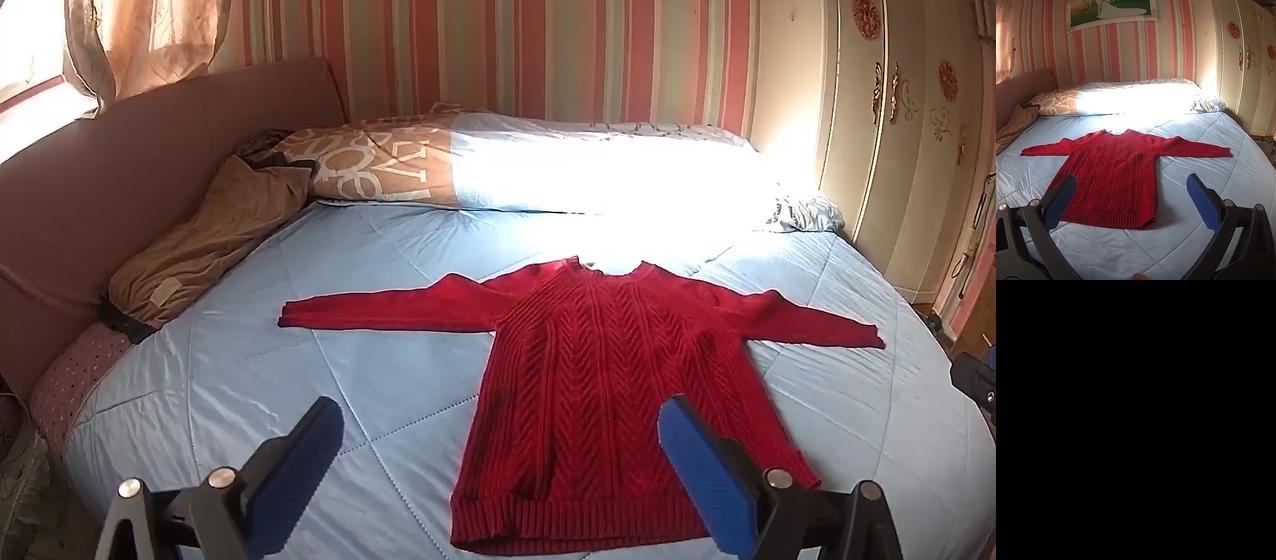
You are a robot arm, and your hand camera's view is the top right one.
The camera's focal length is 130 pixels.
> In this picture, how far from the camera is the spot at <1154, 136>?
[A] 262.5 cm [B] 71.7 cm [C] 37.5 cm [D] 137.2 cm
B
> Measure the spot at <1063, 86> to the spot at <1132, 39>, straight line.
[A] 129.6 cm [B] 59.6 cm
A
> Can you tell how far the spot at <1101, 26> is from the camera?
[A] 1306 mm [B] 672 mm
A
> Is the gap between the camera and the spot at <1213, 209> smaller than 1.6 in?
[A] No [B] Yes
A
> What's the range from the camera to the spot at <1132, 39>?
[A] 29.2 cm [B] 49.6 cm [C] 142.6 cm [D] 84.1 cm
C
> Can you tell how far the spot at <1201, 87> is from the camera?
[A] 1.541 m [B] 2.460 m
A
